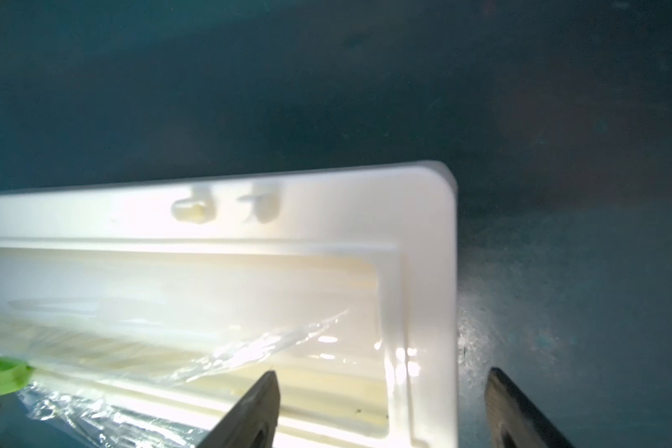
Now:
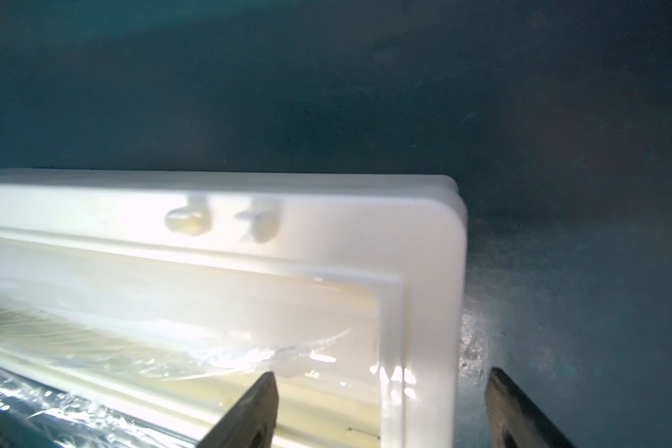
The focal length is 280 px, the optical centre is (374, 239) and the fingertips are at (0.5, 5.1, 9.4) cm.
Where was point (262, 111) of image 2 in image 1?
[245, 113]
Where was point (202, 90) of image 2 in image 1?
[190, 98]
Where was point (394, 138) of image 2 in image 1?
[367, 129]
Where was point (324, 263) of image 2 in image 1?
[325, 238]
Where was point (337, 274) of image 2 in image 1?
[337, 248]
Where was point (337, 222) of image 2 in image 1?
[334, 197]
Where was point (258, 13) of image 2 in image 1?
[239, 23]
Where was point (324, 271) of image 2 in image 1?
[325, 247]
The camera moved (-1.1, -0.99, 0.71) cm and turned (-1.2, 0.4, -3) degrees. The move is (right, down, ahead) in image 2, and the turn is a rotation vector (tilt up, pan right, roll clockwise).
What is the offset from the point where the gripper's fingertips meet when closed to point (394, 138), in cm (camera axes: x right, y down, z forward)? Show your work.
Same point in image 1: (367, 129)
Lens distortion: small
Corrected for the turn = (367, 129) rotated by (1.2, -0.4, 3) degrees = (371, 122)
Disparity in x = 371 - 394 = -23 px
Pixels from centre = 371 - 374 = -3 px
Depth = (focal length * move right - pixels from centre * move ahead) / disparity = (280 * (-1.1) - (-3) * 0.71) / (-23) = (-308 - (-2.13)) / (-23) = -305.87 / (-23) = 13.3 cm
Right of the camera ≈ 1.0 cm
Down from the camera ≈ -4.4 cm
From the fingertips = (right, down, depth) - fingertips = (1.0, -4.4, 13.3) - (0.5, 5.1, 9.4) = (0.5, -9.5, 3.9) cm
Is that point where the fingertips would close? no
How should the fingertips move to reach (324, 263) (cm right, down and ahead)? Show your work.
Same point in image 1: (325, 238)
Lens distortion: small
Corrected for the turn = (325, 238) rotated by (1.2, -0.4, 3) degrees = (323, 230)
Disparity in y = 230 - 263 = -33 px
Pixels from centre = 230 - 239 = -9 px
Depth = (focal length * move down - pixels from centre * move ahead) / disparity = (280 * (-0.99) - (-9) * 0.71) / (-33) = (-277.2 - (-6.39)) / (-33) = -270.81 / (-33) = 8.2 cm
Right of the camera = (x - centre x) * depth / focal length = (324 - 374) * 8.2 / 280 = -1.5 cm
Down from the camera = (y - centre y) * depth / focal length = (263 - 239) * 8.2 / 280 = 0.7 cm
From the fingertips = (right, down, depth) - fingertips = (-1.5, 0.7, 8.2) - (0.5, 5.1, 9.4) = (-2.0, -4.4, -1.2) cm
Is that point where the fingertips would close? no
